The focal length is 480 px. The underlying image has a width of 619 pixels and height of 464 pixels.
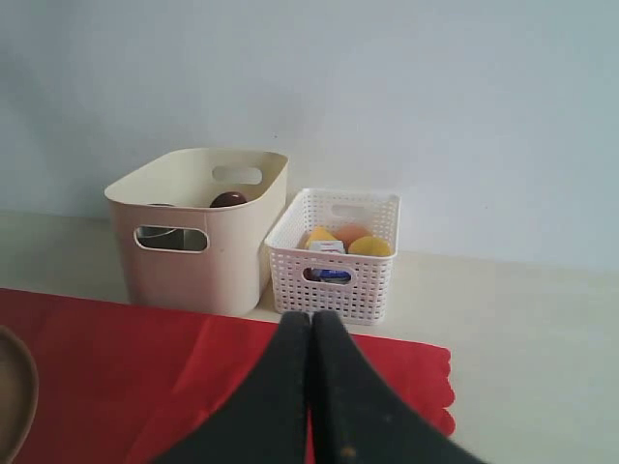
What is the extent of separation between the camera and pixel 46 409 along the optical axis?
40.6cm

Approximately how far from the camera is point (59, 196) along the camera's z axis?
82.1 cm

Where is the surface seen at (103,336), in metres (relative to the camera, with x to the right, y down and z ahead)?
(-0.211, 0.128, 0.496)

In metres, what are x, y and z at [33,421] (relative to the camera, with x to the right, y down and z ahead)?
(-0.224, 0.171, 0.393)

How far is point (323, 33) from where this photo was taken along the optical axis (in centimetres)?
61.1

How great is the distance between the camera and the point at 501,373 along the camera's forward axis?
46.5 centimetres

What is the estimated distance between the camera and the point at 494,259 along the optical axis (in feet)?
2.260

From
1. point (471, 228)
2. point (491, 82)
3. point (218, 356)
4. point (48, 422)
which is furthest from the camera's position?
point (471, 228)

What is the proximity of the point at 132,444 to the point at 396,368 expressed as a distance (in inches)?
9.28

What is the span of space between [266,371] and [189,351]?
16.48 inches

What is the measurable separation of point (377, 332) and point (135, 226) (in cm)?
28.1

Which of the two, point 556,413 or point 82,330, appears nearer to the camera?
point 556,413

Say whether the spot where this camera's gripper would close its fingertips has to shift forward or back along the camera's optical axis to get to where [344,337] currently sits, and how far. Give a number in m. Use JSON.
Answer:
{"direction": "back", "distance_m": 0.020}

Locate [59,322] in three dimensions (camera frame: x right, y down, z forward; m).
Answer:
(-0.267, 0.118, 0.518)

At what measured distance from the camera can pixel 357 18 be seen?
594mm

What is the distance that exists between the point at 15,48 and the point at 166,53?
0.807 ft

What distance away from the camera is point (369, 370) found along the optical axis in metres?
0.088

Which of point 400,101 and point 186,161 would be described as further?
point 186,161

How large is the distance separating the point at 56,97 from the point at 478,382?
0.705m

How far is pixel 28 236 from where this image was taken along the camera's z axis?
75.1 centimetres

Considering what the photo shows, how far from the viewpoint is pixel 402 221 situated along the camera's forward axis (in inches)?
27.46

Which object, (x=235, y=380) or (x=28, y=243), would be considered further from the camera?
(x=28, y=243)

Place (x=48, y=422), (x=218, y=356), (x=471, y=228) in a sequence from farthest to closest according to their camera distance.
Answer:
(x=471, y=228)
(x=218, y=356)
(x=48, y=422)

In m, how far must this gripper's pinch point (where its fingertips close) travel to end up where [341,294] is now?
0.413

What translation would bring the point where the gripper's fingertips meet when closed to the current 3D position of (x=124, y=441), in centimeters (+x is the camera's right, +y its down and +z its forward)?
(-14.5, 14.5, 25.6)

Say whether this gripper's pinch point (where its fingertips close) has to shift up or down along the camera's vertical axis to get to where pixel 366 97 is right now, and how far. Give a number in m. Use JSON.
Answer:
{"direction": "up", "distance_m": 0.188}

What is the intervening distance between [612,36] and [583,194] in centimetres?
19.4
